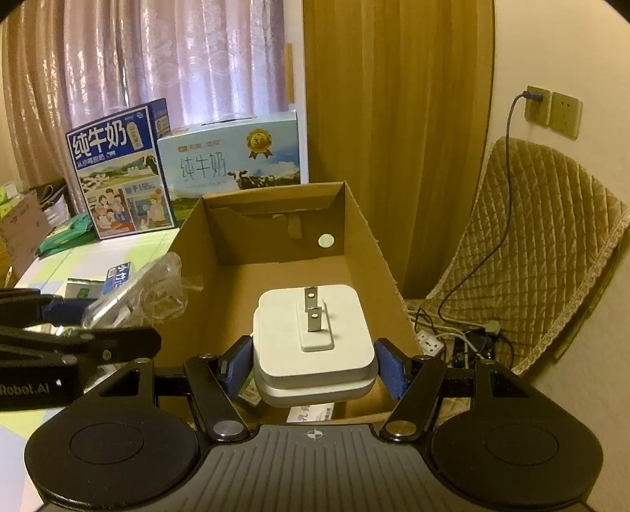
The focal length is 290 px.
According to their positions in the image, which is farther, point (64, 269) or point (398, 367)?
point (64, 269)

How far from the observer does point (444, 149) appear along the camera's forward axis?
680mm

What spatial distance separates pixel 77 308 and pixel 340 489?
0.640 feet

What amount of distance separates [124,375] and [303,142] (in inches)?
25.95

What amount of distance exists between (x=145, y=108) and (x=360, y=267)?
482 millimetres

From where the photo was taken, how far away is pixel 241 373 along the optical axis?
0.110m

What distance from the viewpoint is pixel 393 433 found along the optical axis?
0.178 feet

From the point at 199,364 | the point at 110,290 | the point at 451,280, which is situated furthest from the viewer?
the point at 451,280

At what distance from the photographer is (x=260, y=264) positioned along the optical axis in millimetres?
471

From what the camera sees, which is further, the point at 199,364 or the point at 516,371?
the point at 516,371

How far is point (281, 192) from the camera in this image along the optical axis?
399 mm

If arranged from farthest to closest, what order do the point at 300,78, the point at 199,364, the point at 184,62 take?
the point at 184,62 > the point at 300,78 > the point at 199,364

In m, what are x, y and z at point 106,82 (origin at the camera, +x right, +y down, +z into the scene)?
(-1.060, -0.968, 0.980)

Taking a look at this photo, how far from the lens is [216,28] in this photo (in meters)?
0.977

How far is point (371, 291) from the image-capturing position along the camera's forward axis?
1.000 feet

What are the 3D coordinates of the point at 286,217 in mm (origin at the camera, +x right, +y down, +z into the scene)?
(-40, -80, 425)

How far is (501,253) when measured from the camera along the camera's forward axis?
0.601m

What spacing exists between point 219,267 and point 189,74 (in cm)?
124.3

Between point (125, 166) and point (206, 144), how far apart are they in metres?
0.184

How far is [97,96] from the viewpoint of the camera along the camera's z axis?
1017mm

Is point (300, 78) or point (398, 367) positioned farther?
point (300, 78)

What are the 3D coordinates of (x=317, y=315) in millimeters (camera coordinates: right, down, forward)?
(1, 19, 128)

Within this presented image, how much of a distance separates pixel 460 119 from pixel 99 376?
841 millimetres
